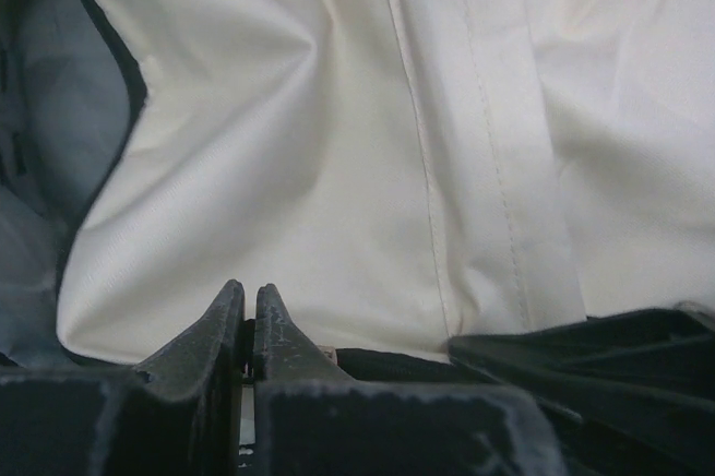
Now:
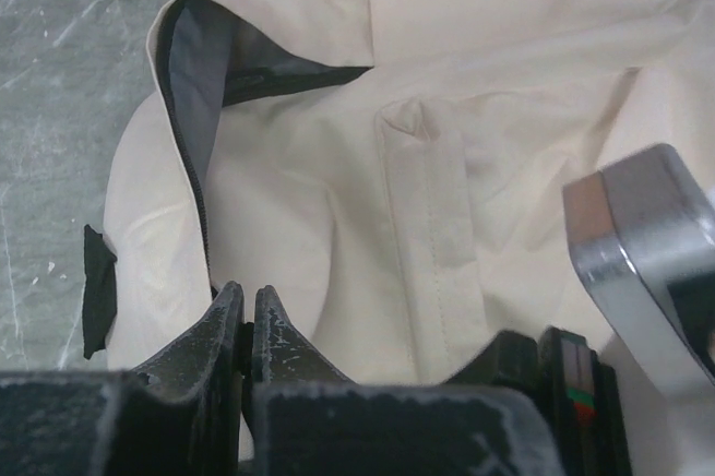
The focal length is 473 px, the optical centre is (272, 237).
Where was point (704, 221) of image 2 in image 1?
moved
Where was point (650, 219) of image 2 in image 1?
moved
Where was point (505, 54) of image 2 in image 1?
out of view
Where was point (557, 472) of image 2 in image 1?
on the gripper
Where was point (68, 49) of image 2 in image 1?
out of view
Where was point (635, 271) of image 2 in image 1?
moved
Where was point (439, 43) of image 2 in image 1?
out of view
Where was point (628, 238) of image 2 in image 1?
moved
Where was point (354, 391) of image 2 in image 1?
on the gripper
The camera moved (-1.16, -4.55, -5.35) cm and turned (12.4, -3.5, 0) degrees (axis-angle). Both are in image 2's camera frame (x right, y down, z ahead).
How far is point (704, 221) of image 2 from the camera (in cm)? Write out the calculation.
In image 1: it moved, so can't triangulate
Depth by eye ≈ 7.9 cm
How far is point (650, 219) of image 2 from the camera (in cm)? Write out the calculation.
In image 1: it moved, so can't triangulate
Depth by eye ≈ 8.5 cm
